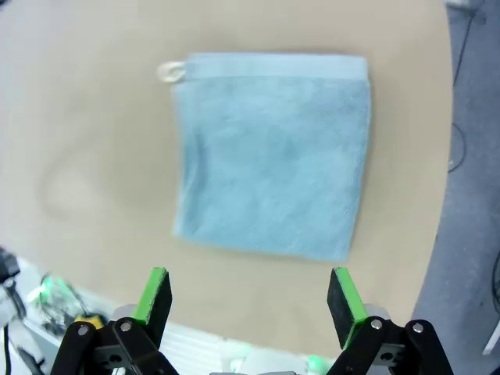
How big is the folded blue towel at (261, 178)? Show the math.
Actual size ≈ 18.1 cm
Edge pixels: (259, 252), (265, 53)
Size in the image = √((265 − 259)² + (252 − 53)²) = 199 px
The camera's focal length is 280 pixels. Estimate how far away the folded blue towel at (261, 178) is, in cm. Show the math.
Distance from the camera = focal length × actual size ÷ size in the image = 280 × 18.1 ÷ 199 = 25.5 cm
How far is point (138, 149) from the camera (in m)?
0.310
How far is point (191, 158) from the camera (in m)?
0.272
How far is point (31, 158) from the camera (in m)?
0.390
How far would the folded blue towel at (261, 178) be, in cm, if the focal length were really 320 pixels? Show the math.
Distance from the camera = focal length × actual size ÷ size in the image = 320 × 18.1 ÷ 199 = 29.1 cm
